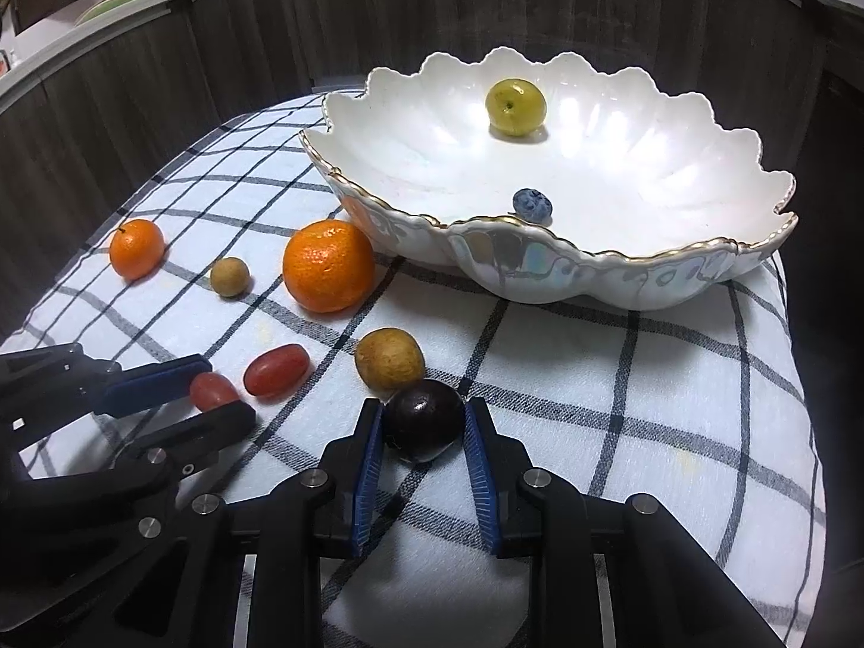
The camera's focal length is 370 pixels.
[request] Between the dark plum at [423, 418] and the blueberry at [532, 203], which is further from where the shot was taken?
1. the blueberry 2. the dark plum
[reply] 1.
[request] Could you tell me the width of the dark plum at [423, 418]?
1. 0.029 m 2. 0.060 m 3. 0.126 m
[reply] 1.
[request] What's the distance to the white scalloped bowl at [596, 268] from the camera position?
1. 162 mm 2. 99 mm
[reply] 2.
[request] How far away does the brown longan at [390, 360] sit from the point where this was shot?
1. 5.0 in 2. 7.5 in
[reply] 1.
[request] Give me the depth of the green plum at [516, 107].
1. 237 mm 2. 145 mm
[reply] 1.
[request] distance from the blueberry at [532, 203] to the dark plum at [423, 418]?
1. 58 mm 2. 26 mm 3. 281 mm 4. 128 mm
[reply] 4.
